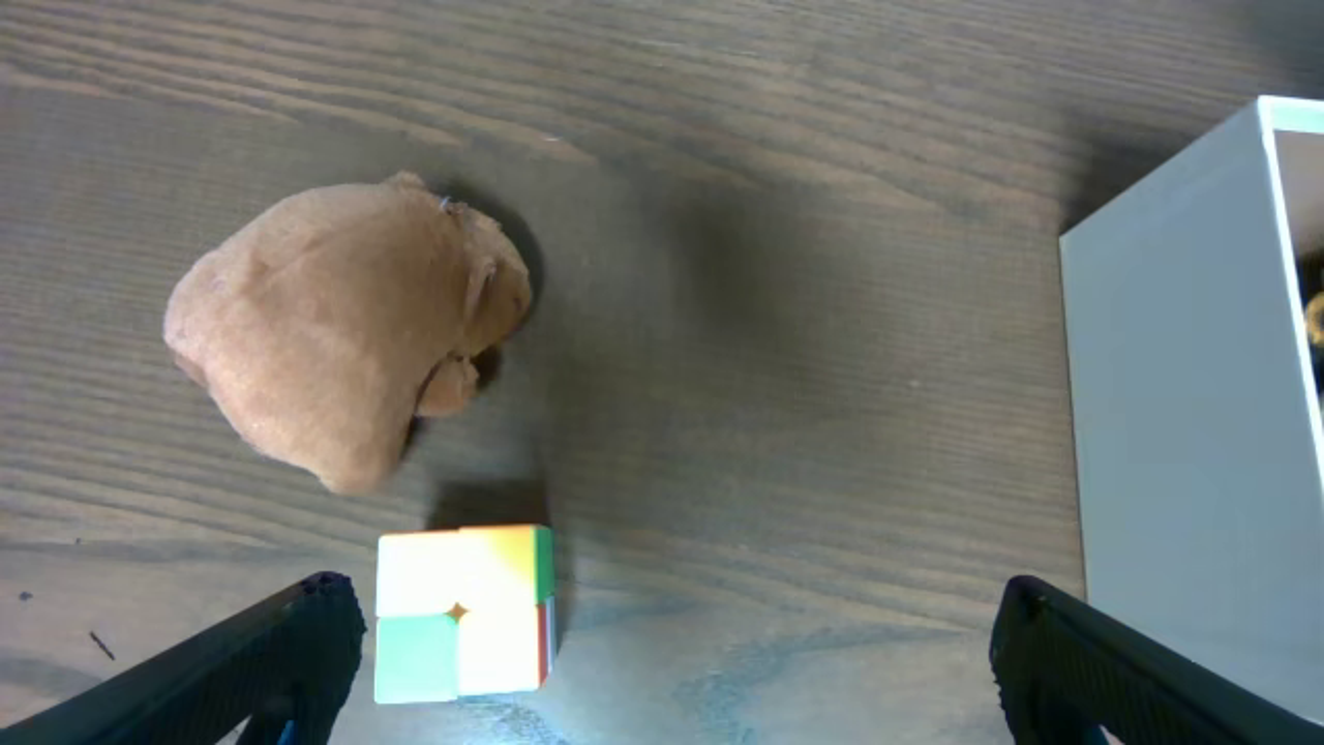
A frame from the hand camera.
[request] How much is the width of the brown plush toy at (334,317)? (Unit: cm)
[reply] Approximately 10 centimeters.
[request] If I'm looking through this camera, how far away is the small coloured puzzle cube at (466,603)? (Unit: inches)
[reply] Approximately 8 inches.
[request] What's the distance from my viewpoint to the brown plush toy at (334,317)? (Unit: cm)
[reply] Approximately 19 centimeters.
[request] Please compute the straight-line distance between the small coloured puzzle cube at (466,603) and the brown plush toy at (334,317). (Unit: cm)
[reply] Approximately 9 centimeters.
